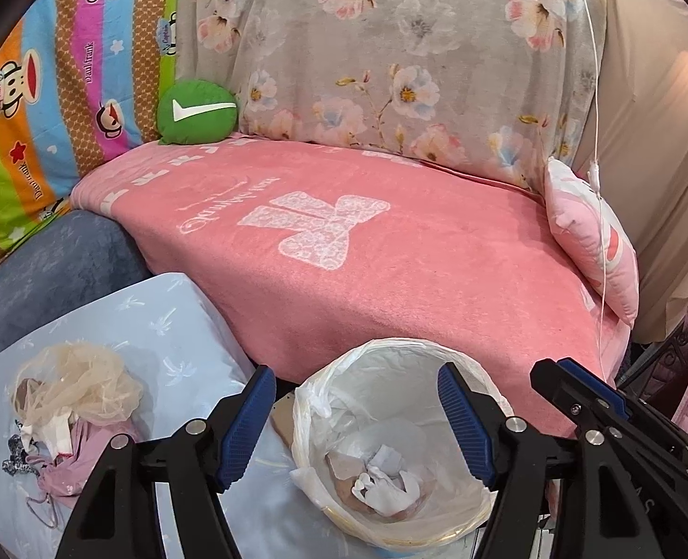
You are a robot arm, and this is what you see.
distance from camera to point <125, 253>? A rough figure will do. Reply in plain English.
0.61m, roughly.
distance from camera to point <384, 195>? A rough figure will do. Reply in plain English.
0.64m, roughly.
distance from camera to point <565, 152>? A rough figure will do. Reply in plain English.
0.61m, roughly.
distance from camera to point <128, 336>? A rough figure will do. Reply in plain English.
0.33m, roughly.
distance from camera to point <311, 324>? A rough figure will do. Reply in plain English.
0.42m, roughly.
distance from camera to point <195, 372>? A rough figure will do. Reply in plain English.
0.31m, roughly.
How far is point <195, 372> from point <344, 324>? A rough figure will do. Reply in plain English.
Somewhere around 0.21m.
what is distance of point <344, 324> to the camera
A rough figure will do. Reply in plain English.
About 0.39m.
